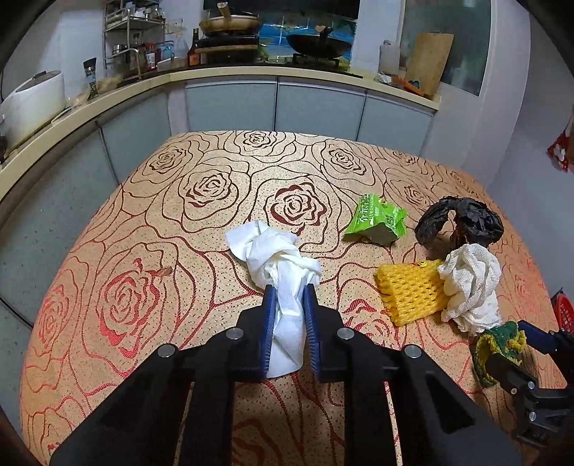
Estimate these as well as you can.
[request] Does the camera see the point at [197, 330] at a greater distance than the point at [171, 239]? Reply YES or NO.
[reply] NO
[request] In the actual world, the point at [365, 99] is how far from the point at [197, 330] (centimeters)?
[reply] 96.1
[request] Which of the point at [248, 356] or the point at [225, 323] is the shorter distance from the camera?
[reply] point at [248, 356]
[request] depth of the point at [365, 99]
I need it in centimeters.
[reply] 74.0
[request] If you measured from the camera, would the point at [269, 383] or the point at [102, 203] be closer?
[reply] point at [269, 383]
